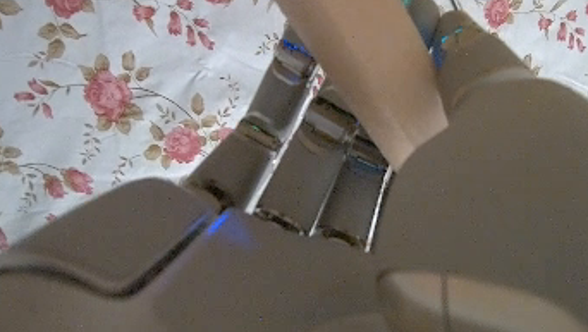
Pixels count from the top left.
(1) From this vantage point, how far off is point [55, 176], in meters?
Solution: That's 0.565m.
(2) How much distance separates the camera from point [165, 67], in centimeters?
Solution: Looks like 53.6cm.
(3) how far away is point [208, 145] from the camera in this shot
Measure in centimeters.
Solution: Roughly 56.5cm.
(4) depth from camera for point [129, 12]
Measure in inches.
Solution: 20.3in.
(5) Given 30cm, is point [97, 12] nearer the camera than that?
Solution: no
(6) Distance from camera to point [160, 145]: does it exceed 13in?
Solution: yes
